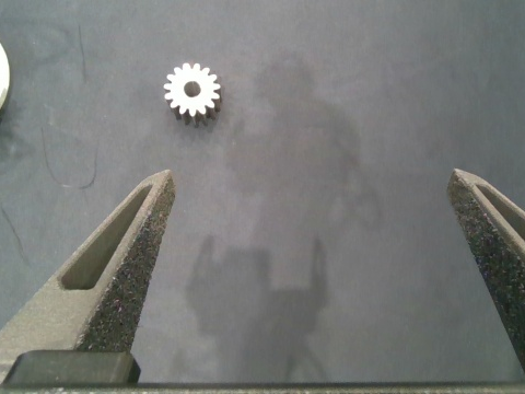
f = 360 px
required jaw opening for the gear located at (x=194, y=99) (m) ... 0.05
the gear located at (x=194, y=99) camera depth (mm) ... 323
